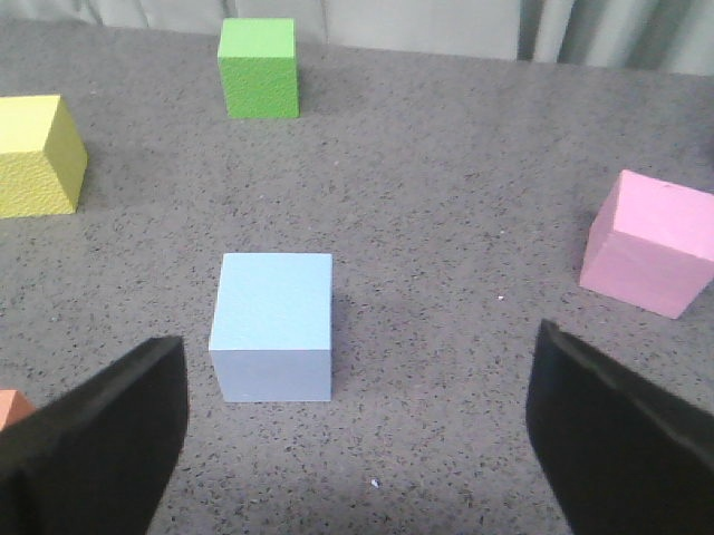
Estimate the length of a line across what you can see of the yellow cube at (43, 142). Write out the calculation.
Real size ~ 8.3 cm
Edges: (43, 96), (43, 214)
Size in the image = 214 - 96 = 118 px
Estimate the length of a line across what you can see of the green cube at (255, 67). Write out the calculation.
Real size ~ 6.0 cm
Edges: (220, 68), (296, 66)
Size in the image = sqrt((296 - 220)**2 + (68 - 66)**2) = 76 px
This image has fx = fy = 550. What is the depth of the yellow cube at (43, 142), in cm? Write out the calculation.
Depth = focal length * real size / size in the image = 550 * 8.3 / 118 = 38.7 cm
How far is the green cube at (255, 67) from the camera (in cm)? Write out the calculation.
Depth = focal length * real size / size in the image = 550 * 6.0 / 76 = 43.4 cm
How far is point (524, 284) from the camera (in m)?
0.372
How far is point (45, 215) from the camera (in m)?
0.397
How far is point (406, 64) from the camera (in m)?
0.546
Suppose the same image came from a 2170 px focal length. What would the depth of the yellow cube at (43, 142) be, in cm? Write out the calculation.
Depth = focal length * real size / size in the image = 2170 * 8.3 / 118 = 152.6 cm
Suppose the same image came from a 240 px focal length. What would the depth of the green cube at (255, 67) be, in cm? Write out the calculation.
Depth = focal length * real size / size in the image = 240 * 6.0 / 76 = 18.9 cm
